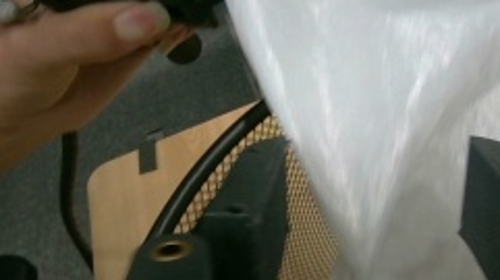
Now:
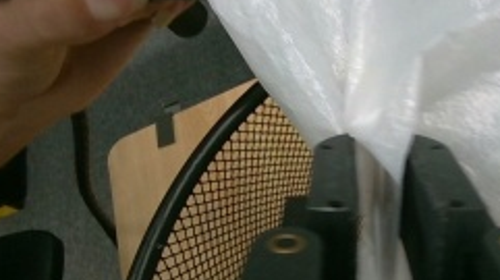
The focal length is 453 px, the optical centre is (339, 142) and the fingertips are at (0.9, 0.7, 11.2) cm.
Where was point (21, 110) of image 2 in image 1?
[23, 126]
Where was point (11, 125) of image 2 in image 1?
[10, 140]
